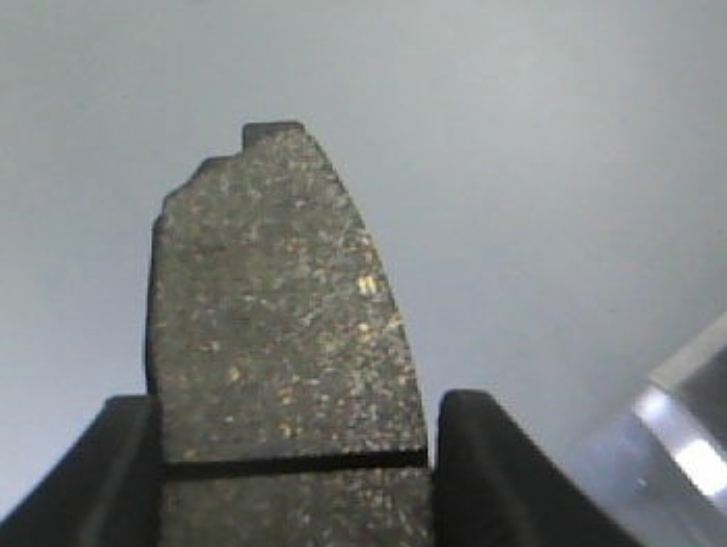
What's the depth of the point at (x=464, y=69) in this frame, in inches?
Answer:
It's roughly 44.6 inches from the lens.
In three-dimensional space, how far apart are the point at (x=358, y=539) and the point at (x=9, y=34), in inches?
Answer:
The distance is about 50.3 inches.
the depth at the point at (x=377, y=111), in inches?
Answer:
It's 47.3 inches away.
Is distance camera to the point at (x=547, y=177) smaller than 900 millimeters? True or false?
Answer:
false
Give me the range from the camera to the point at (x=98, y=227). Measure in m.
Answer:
Roughly 1.153 meters from the viewpoint.
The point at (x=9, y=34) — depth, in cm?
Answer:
About 127.3 centimeters from the camera.
